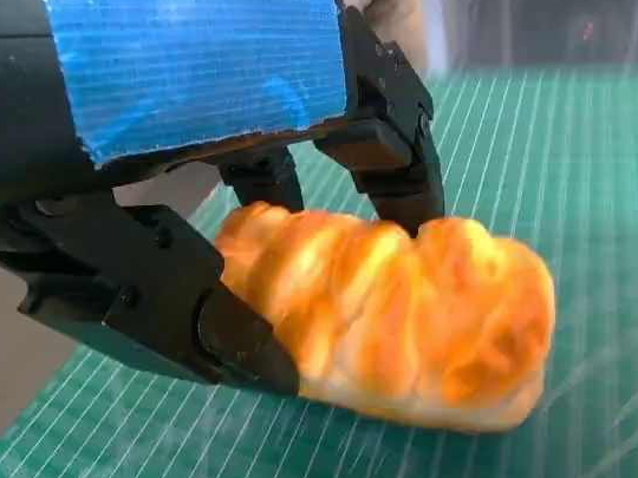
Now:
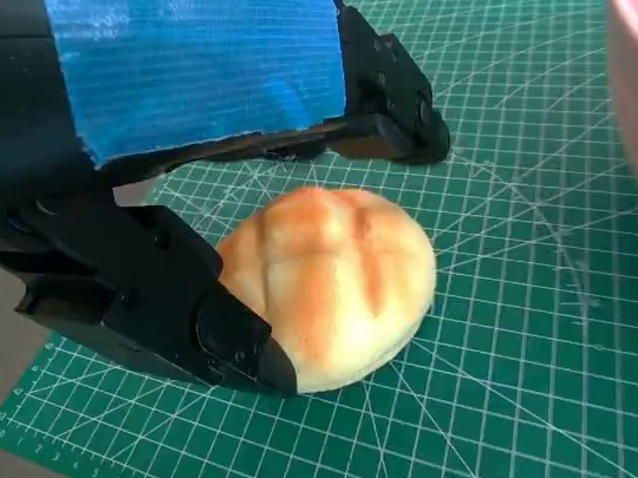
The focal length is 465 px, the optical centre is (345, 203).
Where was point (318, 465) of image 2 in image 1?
out of view
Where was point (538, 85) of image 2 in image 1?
hidden
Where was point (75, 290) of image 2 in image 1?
on the gripper
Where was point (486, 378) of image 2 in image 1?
out of view
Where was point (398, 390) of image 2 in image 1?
out of view
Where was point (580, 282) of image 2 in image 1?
out of view
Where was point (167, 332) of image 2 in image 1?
on the gripper
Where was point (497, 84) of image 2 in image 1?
hidden
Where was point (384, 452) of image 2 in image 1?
out of view
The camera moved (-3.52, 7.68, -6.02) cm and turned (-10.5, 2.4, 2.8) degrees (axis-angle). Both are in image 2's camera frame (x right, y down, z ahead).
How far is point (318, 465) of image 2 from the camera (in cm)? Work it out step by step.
In image 1: out of view, so can't triangulate
Depth by eye ≈ 14.5 cm
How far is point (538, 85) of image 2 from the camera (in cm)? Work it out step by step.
In image 1: hidden, so can't triangulate
Depth by eye ≈ 23.2 cm
